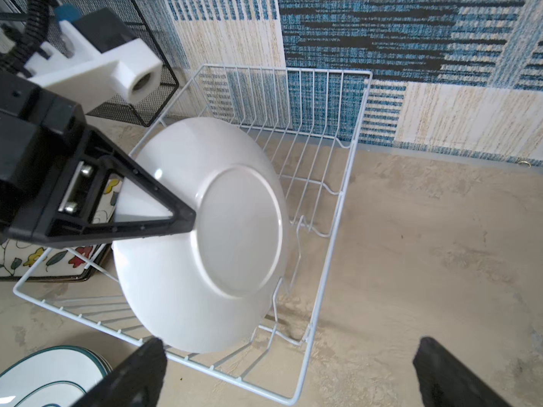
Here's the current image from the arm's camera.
Tell me how much farther the gripper must advance to line up with the round plate @ 34,390. Give it in millimeters.
131
Left or right: which way must the jaws travel to line up with the round plate @ 34,390?
left
